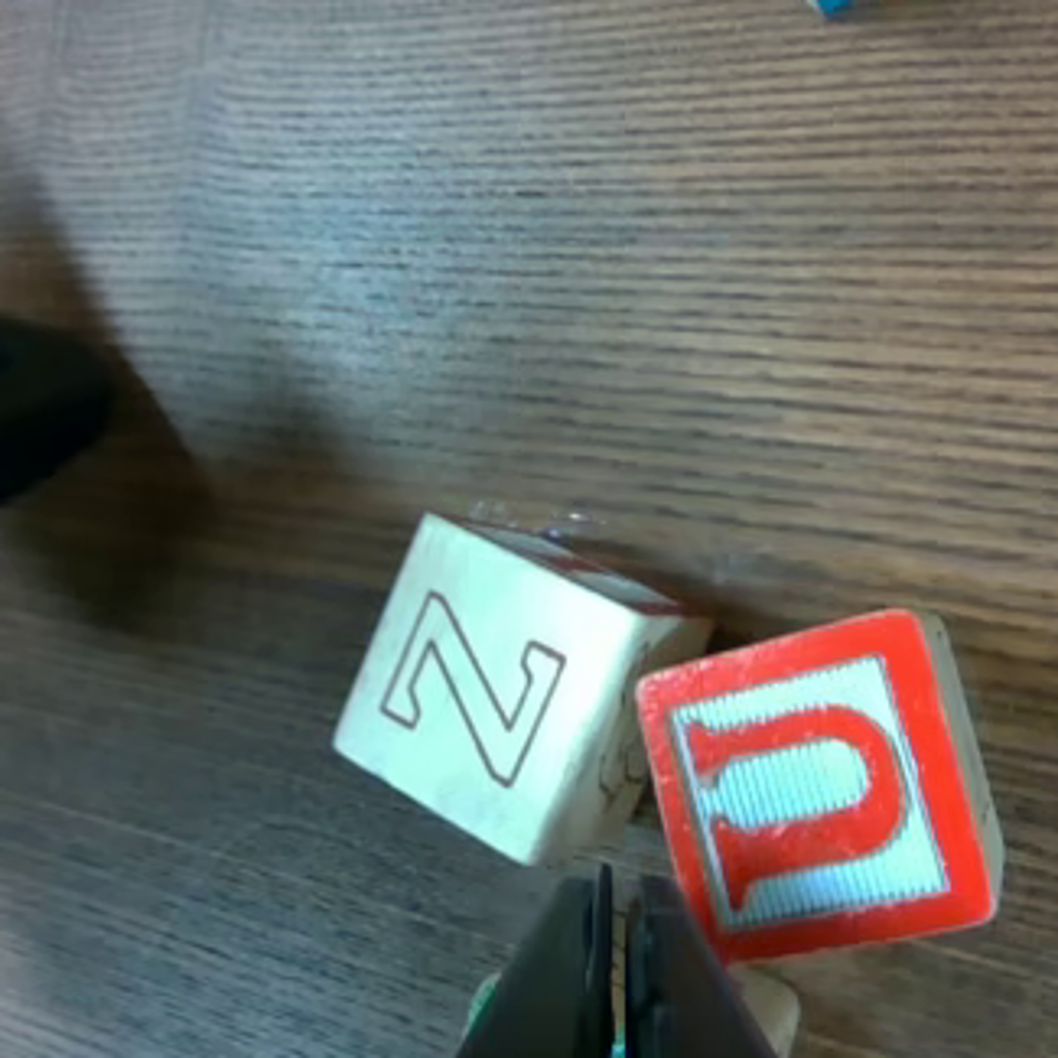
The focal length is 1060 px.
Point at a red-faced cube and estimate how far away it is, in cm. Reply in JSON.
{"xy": [831, 821], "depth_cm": 9.9}
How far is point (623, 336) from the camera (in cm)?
14.4
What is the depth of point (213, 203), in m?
0.173
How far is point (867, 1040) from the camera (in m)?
0.126
